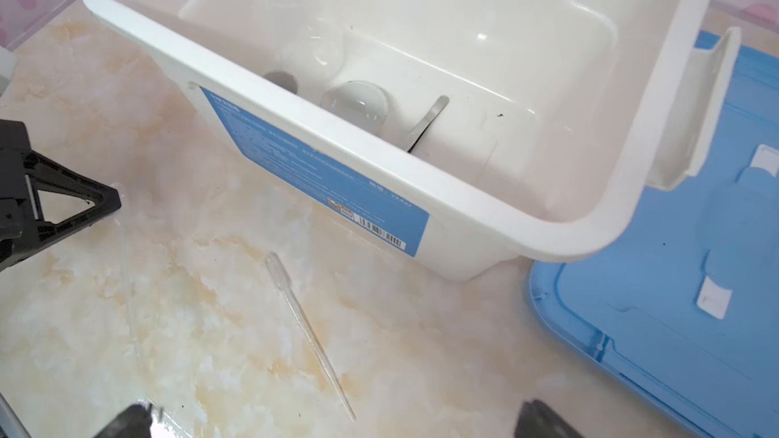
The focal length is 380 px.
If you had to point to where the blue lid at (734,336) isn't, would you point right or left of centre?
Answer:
left
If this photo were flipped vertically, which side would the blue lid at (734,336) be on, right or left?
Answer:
right
